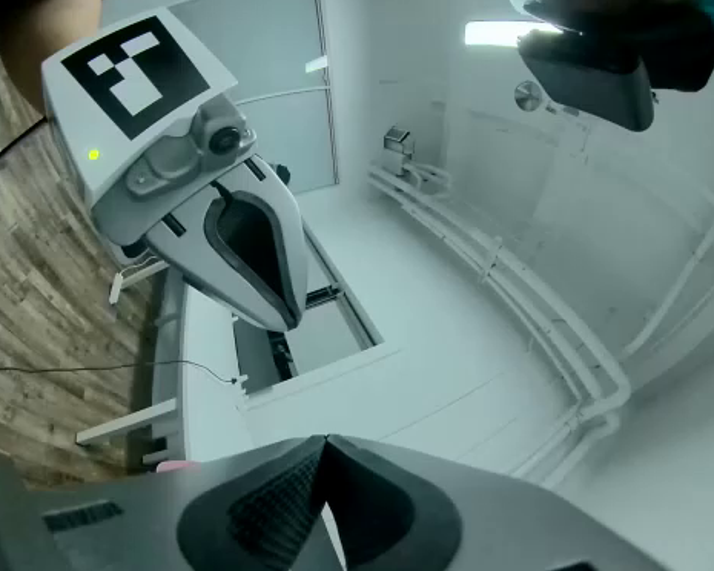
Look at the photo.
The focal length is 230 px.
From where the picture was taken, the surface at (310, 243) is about 2.97 meters away.
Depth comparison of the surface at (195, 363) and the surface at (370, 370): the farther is the surface at (370, 370).
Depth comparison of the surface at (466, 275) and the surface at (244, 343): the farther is the surface at (466, 275).
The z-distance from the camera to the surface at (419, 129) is 3.01 meters.
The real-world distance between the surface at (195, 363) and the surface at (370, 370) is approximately 1.13 meters.
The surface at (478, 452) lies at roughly 1.16 meters from the camera.
